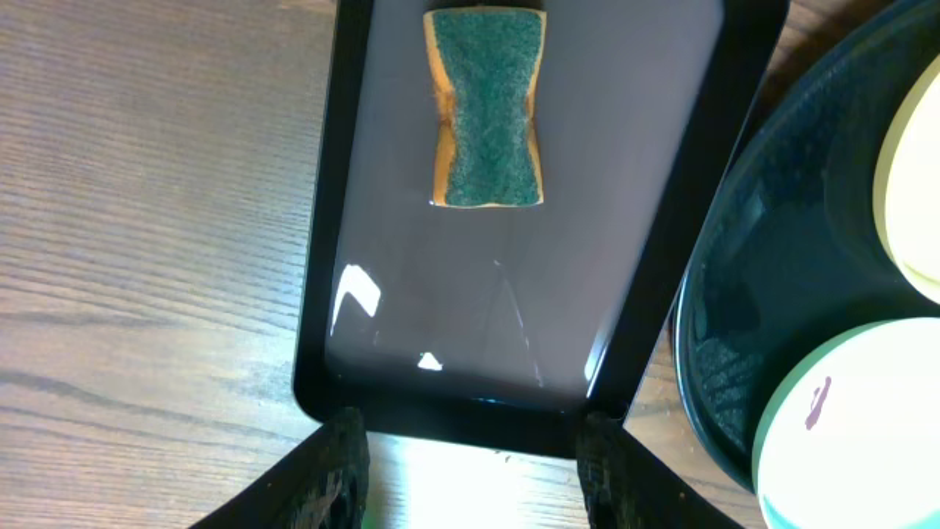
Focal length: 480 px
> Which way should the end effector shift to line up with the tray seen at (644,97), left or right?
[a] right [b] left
[a]
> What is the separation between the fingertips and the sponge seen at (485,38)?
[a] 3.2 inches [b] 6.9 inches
[b]
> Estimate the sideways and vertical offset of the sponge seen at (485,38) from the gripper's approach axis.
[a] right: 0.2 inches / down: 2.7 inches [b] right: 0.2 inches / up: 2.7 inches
[b]
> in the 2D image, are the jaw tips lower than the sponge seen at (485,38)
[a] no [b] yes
[b]
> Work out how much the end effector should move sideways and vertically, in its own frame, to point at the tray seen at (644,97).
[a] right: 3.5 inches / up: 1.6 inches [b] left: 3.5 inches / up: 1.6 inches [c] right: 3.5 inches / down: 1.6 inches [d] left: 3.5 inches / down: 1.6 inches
[a]
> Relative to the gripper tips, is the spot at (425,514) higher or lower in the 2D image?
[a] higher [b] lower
[b]
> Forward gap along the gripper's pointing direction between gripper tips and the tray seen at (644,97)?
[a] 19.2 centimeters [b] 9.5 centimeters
[a]
